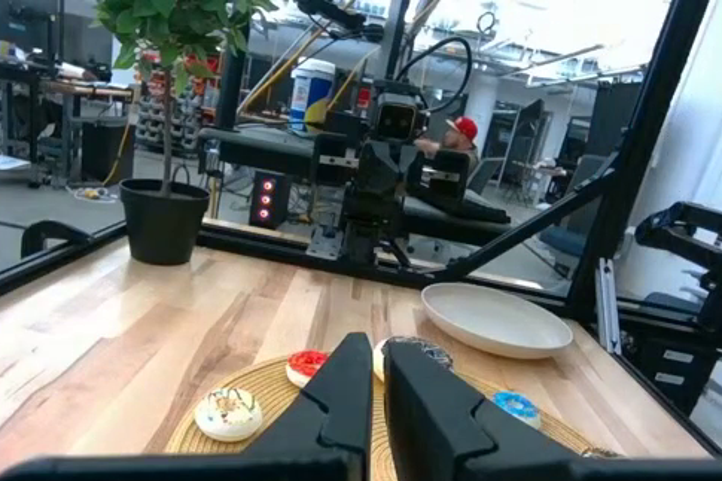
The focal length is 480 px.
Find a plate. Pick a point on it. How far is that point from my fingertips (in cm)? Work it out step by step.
Where the fingertips would meet: pixel (383, 357), depth ≈ 11.0 cm
Plate: pixel (481, 314), depth ≈ 67.2 cm
Ahead = object depth − fingertip depth = 67.2 − 11.0 = 56.2 cm
Right of the fingertips ≈ 18.9 cm
Down from the fingertips ≈ 4.0 cm
Straight-line distance = √(ahead² + right² + down²) = √(56.2² + 18.9² + 4.0²) = 59.4 cm
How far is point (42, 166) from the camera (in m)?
3.690
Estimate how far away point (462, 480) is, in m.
0.059
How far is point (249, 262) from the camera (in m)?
0.676
